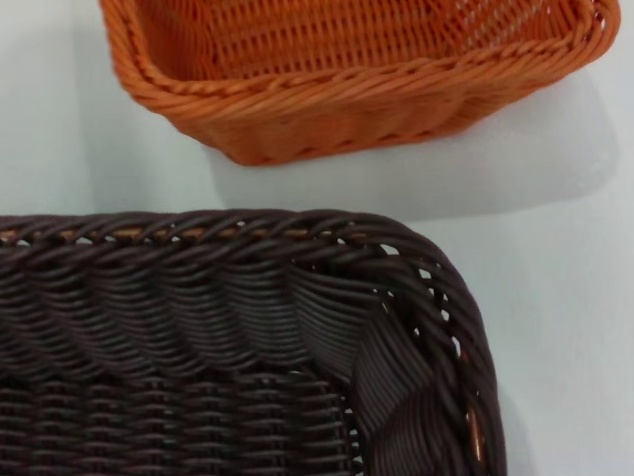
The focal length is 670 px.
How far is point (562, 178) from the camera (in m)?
0.332
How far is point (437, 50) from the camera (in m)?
0.359
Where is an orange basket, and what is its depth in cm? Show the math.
Pixel: (347, 114)
Endpoints: (113, 57), (599, 57)
Apparent span = 599 - 113 = 486 px
Physical span ~ 18.3 cm
Depth = focal length * physical span / apparent span = 670 * 18.3 / 486 = 25.2 cm
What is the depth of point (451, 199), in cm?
32.8
